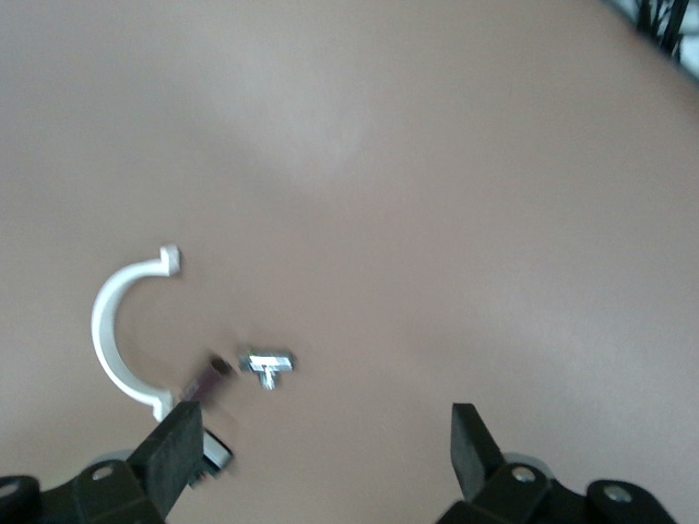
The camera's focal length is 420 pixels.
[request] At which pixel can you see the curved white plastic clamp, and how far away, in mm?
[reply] (x=104, y=332), 495mm
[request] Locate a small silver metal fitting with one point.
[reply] (x=267, y=365)
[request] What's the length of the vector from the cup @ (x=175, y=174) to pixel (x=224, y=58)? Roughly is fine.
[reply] I'd need a view that shows the cup, and this one doesn't.
